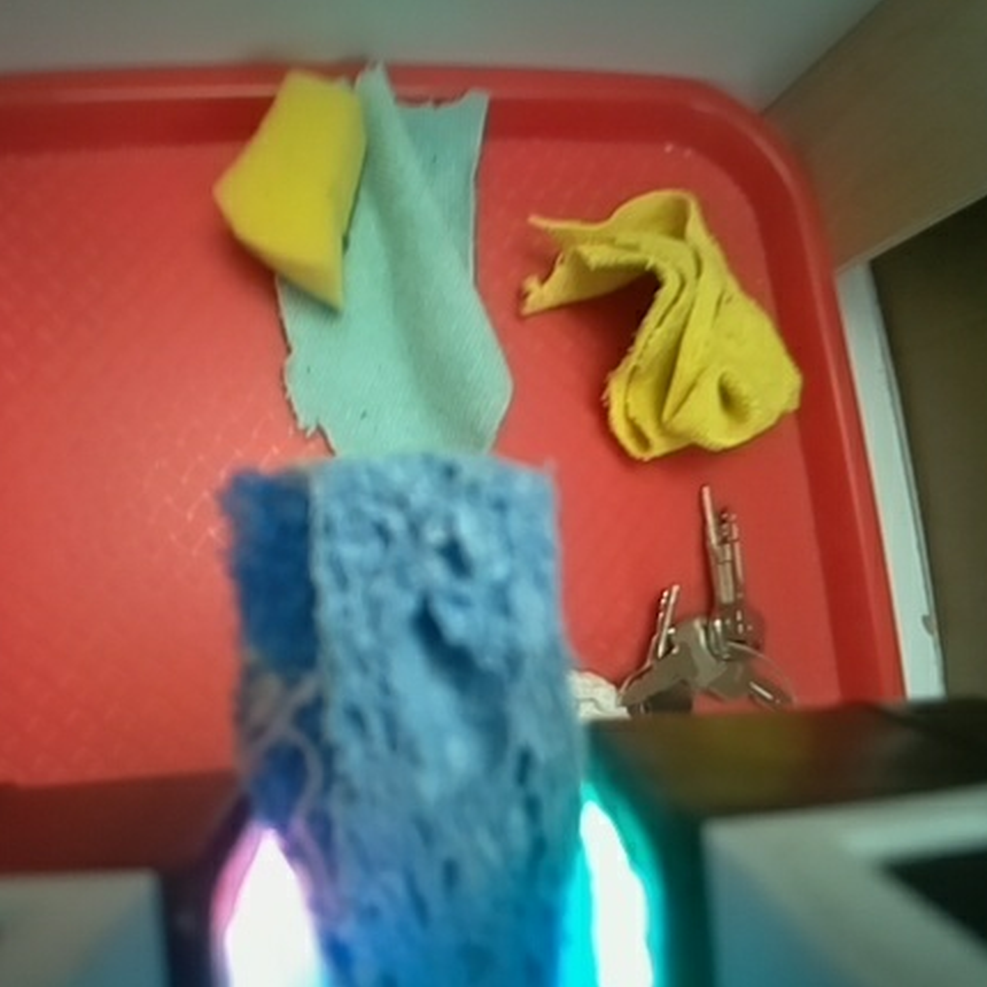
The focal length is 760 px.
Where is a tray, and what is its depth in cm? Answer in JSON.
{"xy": [14, 460], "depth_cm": 21.8}
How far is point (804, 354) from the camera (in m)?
0.279
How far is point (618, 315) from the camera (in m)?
0.264
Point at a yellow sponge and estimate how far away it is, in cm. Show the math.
Location: (294, 203)
Endpoints: (274, 269), (304, 71)
Size in the image = sqrt((304 - 274)**2 + (269 - 71)**2) = 200 px
Actual size ~ 5.7 cm
Depth = focal length * actual size / size in the image = 760 * 5.7 / 200 = 21.7 cm
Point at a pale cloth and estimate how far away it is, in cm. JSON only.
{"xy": [414, 294], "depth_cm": 23.1}
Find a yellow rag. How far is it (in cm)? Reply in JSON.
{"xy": [689, 333], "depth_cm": 23.7}
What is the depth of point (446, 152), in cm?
24.6
